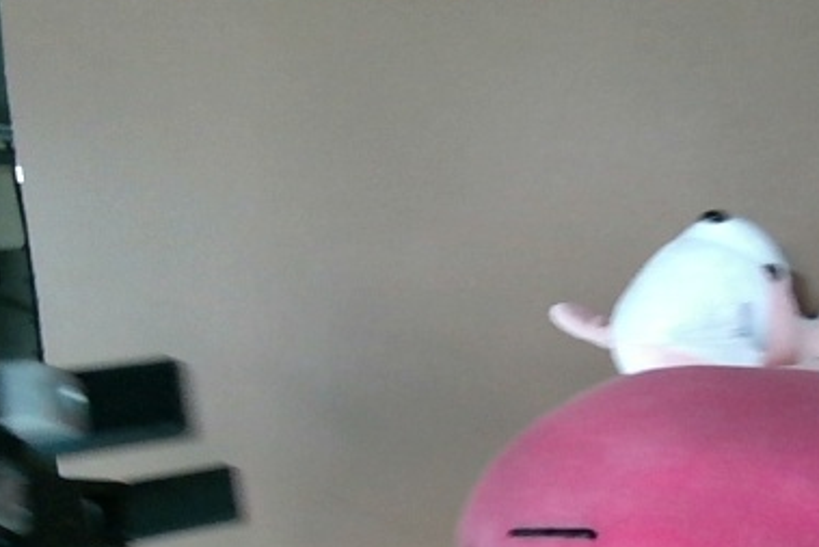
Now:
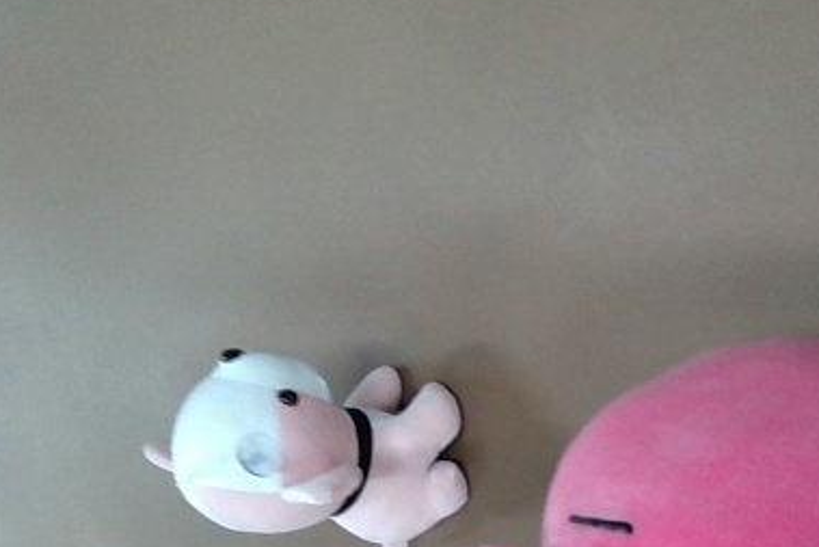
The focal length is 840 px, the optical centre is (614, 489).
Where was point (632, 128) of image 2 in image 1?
out of view
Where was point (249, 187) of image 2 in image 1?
[627, 57]
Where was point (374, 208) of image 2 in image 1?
[811, 96]
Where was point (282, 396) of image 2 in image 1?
[768, 270]
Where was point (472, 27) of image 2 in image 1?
out of view
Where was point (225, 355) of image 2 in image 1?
[704, 216]
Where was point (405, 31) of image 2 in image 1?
out of view
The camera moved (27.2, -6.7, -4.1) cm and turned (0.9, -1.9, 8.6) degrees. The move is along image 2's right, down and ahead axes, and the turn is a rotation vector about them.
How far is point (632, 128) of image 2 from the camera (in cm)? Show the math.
Same point in image 1: out of view, so can't triangulate
Estimated depth: about 44.4 cm
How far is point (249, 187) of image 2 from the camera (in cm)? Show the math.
Same point in image 1: (627, 57)
Lens distortion: small
With the camera's turn undone = (627, 57) rotated by (-0.9, 1.9, -8.6) degrees = (591, 74)
Disparity in x = 591 - 249 = 342 px
Pixels from centre = 591 - 614 = -23 px
Depth = (focal length * move right - pixels from centre * move ahead) / disparity = (840 * 27.2 - (-23) * (-4.1)) / 342 = (22848 - 94.3) / 342 = 22753.7 / 342 = 66.5 cm
